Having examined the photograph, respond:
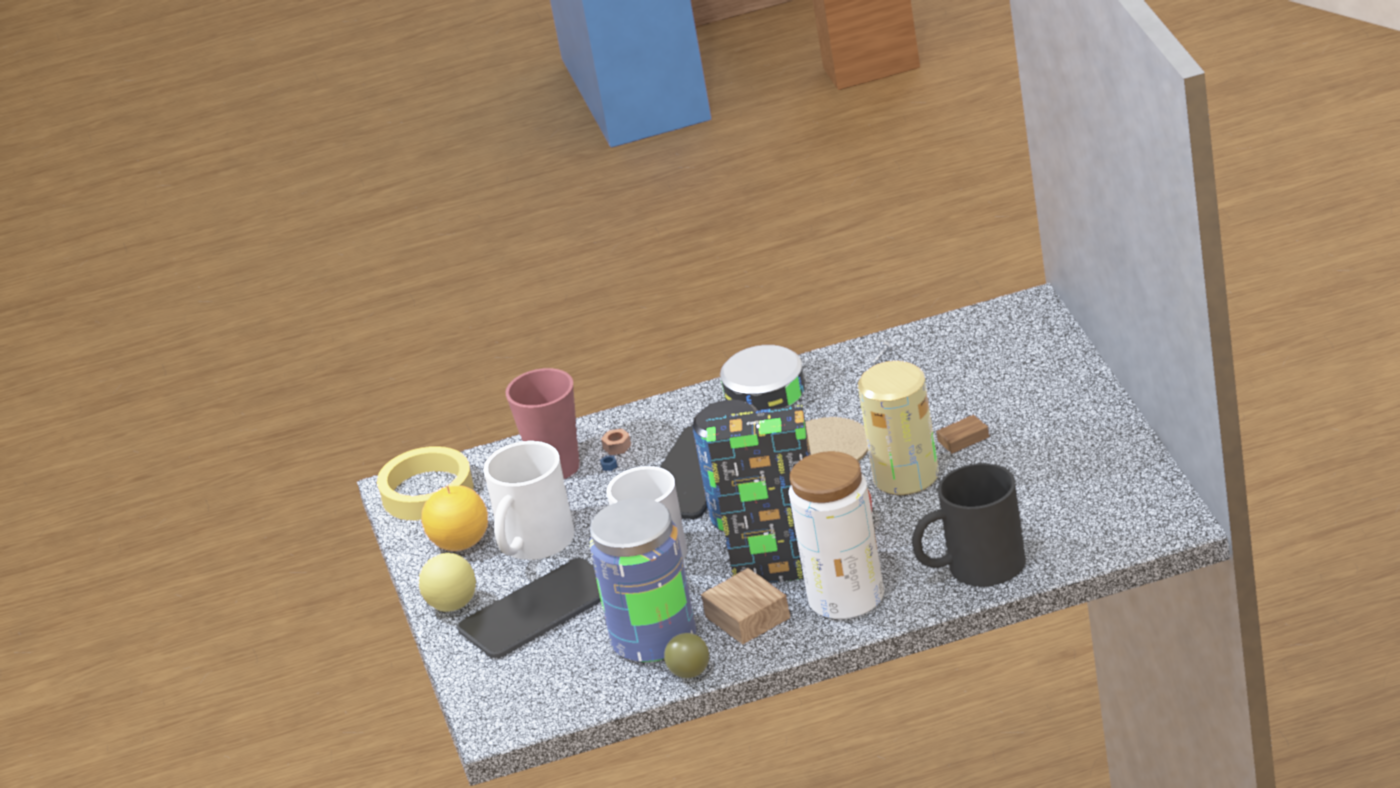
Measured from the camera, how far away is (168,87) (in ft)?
22.198

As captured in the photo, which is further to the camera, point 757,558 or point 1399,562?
point 1399,562

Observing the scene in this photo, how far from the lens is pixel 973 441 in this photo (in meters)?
4.110

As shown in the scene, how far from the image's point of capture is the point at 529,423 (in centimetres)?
412.8

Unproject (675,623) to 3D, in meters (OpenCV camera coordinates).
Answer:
(-0.023, 0.218, 3.877)

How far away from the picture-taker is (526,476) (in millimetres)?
4098

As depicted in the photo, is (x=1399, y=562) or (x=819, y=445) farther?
(x=1399, y=562)

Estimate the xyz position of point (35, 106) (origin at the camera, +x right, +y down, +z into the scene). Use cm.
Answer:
(-110.4, -47.7, 678.3)

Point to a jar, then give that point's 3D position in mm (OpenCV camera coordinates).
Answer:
(835, 535), at (128, 133, 3843)

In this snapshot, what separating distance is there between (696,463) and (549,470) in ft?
0.525

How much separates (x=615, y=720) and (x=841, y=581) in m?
0.252

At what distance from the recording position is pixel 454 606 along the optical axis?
399.3 cm

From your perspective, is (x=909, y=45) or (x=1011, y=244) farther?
(x=909, y=45)

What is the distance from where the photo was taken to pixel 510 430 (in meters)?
5.757

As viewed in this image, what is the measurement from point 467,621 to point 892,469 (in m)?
0.446

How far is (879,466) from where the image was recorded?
4047mm

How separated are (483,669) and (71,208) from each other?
2728 millimetres

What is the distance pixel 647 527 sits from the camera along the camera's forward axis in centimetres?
383.7
